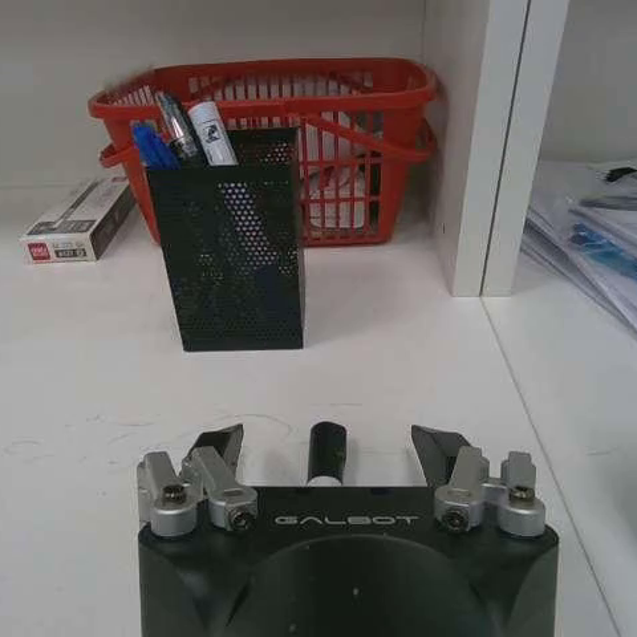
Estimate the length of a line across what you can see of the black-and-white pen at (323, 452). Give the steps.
Real span ≈ 1.5 cm
Edges: (310, 452), (346, 454)
Apparent span = sqrt((346 - 310)^2 + (454 - 452)^2) = 36 px
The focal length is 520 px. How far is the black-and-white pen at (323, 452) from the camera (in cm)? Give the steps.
Distance from the camera = focal length * real span / apparent span = 520 * 1.5 / 36 = 21.7 cm
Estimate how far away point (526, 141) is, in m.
0.28
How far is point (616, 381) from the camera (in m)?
0.26
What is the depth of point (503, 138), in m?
0.28
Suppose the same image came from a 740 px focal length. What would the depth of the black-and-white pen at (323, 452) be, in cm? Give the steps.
Distance from the camera = focal length * real span / apparent span = 740 * 1.5 / 36 = 30.8 cm
